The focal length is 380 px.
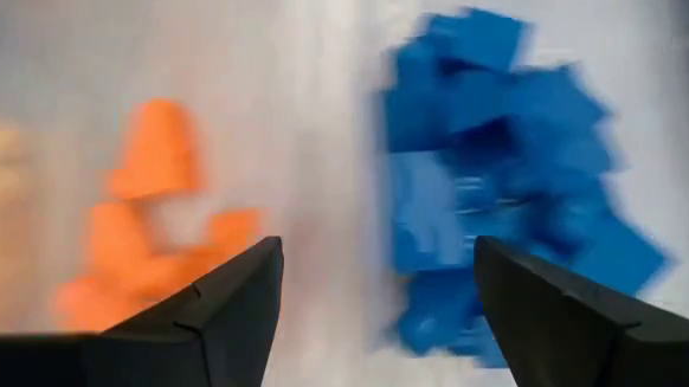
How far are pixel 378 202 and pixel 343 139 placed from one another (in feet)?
0.177

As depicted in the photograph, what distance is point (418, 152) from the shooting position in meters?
0.212

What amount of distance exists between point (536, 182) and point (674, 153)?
0.137 meters

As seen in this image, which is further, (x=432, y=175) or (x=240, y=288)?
(x=432, y=175)

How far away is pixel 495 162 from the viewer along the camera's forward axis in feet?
0.738

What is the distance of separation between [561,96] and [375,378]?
217 mm

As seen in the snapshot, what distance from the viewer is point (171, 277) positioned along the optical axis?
25.5 centimetres

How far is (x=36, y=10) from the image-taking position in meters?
0.315

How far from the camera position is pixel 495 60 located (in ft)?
0.680

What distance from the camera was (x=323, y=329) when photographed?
0.895 ft

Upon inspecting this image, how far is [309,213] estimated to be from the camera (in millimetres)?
282

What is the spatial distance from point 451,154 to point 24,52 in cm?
35.3

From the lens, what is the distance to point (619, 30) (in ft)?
0.925

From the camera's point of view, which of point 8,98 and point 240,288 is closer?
point 240,288

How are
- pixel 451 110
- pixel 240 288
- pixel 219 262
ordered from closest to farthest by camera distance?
pixel 240 288
pixel 451 110
pixel 219 262

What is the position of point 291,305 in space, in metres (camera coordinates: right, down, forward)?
(-0.038, 0.081, 0.276)

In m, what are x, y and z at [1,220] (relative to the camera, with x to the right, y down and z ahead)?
(-0.252, 0.020, 0.276)

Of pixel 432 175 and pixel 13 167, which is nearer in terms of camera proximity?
pixel 432 175

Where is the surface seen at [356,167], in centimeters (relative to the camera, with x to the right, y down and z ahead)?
(0.9, -1.9, 28.4)

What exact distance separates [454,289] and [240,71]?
0.221m

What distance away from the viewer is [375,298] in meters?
0.273

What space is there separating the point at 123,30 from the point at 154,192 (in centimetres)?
15.4

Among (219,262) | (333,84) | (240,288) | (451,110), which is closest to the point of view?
(240,288)
